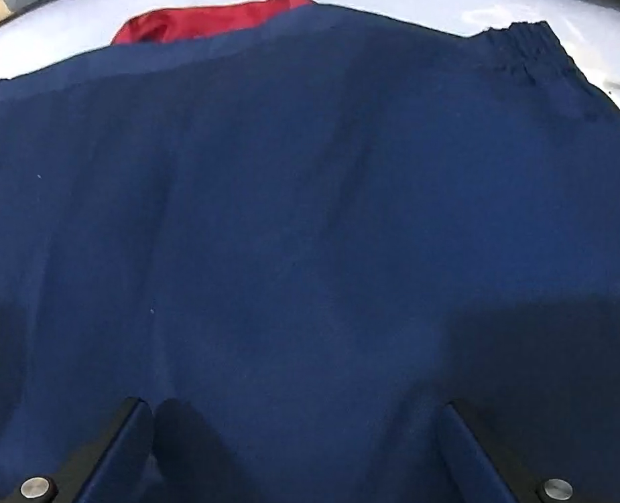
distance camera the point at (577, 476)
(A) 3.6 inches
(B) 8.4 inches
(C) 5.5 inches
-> (A)
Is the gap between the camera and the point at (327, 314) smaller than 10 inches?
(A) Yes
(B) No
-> (A)
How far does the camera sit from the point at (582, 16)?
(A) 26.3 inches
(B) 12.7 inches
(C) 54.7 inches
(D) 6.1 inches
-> (B)
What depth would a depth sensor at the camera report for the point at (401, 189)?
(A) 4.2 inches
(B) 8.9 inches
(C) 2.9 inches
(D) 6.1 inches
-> (D)
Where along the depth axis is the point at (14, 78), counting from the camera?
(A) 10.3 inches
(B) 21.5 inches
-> (A)
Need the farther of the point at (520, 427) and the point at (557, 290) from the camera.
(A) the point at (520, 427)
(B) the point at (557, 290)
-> (B)
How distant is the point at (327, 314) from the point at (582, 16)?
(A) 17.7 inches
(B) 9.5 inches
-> (A)
